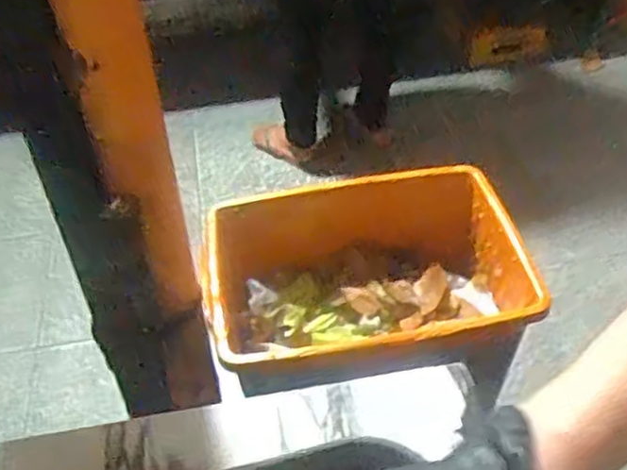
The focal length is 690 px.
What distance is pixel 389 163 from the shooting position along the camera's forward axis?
2.318 meters

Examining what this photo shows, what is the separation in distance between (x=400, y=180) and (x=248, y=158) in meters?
1.168

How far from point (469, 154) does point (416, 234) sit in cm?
120.8

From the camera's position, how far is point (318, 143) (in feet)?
6.999

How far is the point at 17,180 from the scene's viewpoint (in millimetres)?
2098

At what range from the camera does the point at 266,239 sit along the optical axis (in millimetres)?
1090

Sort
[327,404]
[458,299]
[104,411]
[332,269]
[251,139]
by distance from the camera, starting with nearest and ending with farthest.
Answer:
[327,404] → [458,299] → [332,269] → [104,411] → [251,139]

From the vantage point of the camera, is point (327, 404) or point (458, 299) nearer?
point (327, 404)

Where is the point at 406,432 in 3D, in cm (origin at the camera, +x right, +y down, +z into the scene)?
(6.7, 14.2, 49.3)

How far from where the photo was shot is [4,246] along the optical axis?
201.1 cm

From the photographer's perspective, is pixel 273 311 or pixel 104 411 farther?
pixel 104 411

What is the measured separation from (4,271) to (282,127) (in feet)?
3.018

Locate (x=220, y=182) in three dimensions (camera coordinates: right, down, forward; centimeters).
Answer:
(-29.2, -16.5, 216.1)

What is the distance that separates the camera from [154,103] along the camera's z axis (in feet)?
2.505

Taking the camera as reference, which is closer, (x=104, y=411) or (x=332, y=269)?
(x=332, y=269)

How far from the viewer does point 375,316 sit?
1078 millimetres

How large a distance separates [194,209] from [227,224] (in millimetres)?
1056

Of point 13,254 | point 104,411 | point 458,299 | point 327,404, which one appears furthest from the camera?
point 13,254

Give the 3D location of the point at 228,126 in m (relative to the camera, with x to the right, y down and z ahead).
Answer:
(-0.293, -0.371, 2.358)

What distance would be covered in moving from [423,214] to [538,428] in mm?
829

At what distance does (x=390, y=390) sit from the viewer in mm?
517

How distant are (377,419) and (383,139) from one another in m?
1.799

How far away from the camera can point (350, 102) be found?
80.86 inches
